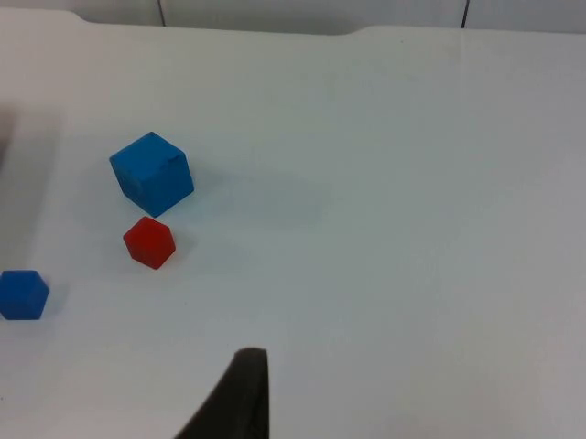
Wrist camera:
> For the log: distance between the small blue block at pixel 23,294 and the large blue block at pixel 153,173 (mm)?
143 mm.
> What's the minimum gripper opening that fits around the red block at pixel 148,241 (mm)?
41 mm.
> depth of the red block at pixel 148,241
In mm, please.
467 mm.
